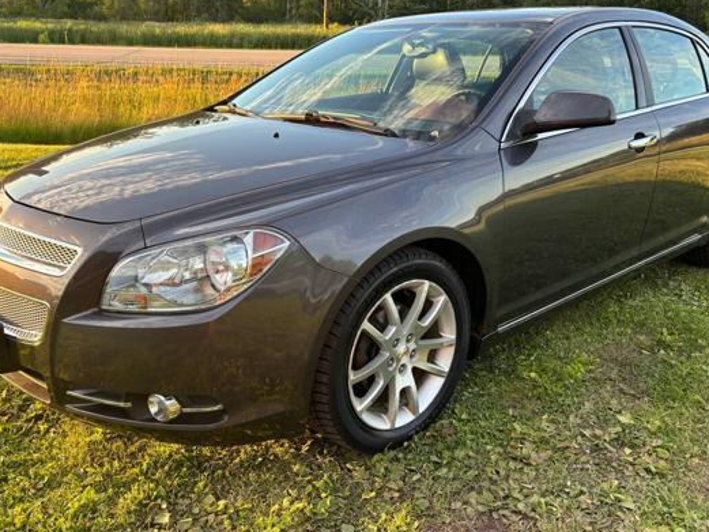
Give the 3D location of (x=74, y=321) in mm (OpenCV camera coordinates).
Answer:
(-834, 166, 2029)

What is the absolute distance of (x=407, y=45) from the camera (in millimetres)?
3417

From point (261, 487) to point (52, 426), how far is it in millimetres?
920

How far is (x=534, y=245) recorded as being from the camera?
2.86 m

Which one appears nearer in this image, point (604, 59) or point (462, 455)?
point (462, 455)

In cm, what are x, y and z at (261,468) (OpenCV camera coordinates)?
(-33, 73, 246)

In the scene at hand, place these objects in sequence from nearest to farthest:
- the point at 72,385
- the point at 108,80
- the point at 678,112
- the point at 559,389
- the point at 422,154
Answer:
the point at 72,385 → the point at 422,154 → the point at 559,389 → the point at 678,112 → the point at 108,80

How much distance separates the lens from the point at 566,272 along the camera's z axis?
10.2 ft

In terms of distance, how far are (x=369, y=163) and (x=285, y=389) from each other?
33.7 inches

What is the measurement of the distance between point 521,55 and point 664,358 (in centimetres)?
161

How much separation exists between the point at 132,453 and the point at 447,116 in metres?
1.80

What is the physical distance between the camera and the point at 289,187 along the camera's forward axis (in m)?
2.27

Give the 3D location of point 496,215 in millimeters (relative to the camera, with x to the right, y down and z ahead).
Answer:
(548, -195, 2648)

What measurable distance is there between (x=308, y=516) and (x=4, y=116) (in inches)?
315

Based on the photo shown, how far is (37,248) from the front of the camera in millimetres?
2163

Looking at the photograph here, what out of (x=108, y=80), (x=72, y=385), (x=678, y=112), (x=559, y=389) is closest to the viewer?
(x=72, y=385)

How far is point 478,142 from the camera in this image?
266cm

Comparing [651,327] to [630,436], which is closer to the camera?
[630,436]

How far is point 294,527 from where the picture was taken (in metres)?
2.18

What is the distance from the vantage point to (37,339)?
2.11 m

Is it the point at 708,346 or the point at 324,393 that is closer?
the point at 324,393

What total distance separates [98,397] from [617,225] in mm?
2460

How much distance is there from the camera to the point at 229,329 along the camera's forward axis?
2.02m
